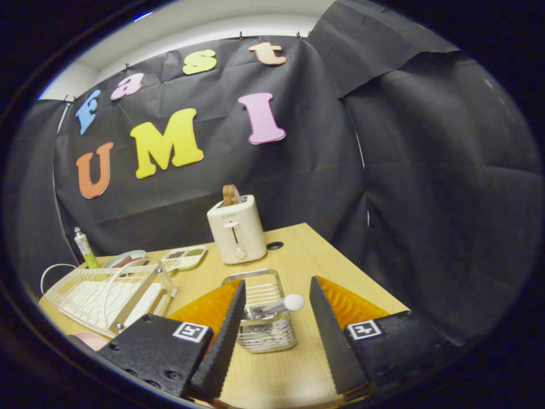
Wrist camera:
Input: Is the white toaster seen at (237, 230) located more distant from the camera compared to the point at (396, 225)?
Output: no
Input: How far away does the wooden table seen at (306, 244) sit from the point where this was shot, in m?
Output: 0.454 meters
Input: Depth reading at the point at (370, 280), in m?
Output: 0.242 meters
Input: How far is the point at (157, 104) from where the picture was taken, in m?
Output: 0.593 meters
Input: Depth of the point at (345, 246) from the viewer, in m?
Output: 0.796 meters
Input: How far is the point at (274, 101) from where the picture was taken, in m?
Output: 0.678 meters
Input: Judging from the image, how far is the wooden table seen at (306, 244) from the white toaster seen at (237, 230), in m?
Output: 0.183 meters
